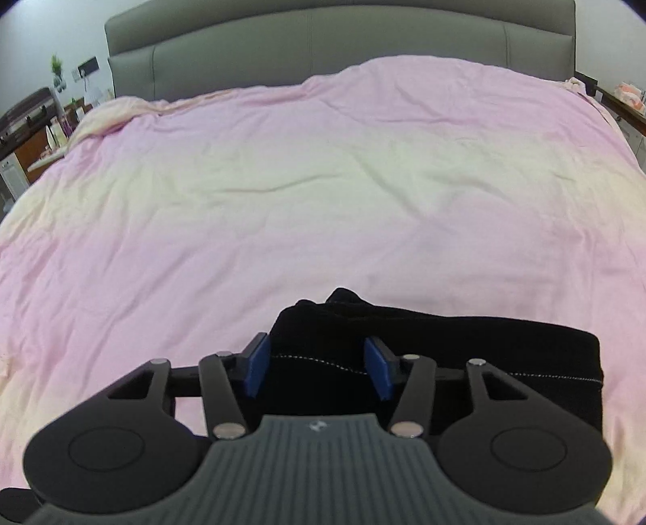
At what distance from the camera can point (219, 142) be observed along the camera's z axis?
490 mm

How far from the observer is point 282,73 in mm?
802

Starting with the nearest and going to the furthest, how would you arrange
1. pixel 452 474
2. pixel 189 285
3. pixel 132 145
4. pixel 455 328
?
pixel 452 474 < pixel 455 328 < pixel 189 285 < pixel 132 145

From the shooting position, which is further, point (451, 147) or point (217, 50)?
point (217, 50)

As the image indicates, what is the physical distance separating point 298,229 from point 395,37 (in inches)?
31.22

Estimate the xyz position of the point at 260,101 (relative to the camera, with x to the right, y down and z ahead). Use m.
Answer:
(-0.131, -0.383, 0.600)

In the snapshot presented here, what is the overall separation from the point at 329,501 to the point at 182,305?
26.0cm

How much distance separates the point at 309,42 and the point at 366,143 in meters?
0.619

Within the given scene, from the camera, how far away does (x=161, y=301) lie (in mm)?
271

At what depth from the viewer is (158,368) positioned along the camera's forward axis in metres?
0.080

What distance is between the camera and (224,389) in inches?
2.89

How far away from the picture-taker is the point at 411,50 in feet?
2.271

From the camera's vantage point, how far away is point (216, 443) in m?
0.051

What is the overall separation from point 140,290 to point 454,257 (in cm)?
31.2

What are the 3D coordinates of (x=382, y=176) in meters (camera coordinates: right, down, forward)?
(0.079, -0.115, 0.354)

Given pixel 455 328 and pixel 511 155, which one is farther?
pixel 511 155

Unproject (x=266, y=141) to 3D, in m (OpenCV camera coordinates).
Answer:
(-0.086, -0.216, 0.469)

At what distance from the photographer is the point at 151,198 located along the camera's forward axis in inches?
15.85

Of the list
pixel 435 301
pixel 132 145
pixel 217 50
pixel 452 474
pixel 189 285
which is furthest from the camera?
pixel 217 50

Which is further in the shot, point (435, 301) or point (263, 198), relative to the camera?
point (263, 198)

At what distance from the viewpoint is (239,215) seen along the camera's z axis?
13.71 inches

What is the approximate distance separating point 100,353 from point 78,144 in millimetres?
824

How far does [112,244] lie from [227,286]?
0.213 m
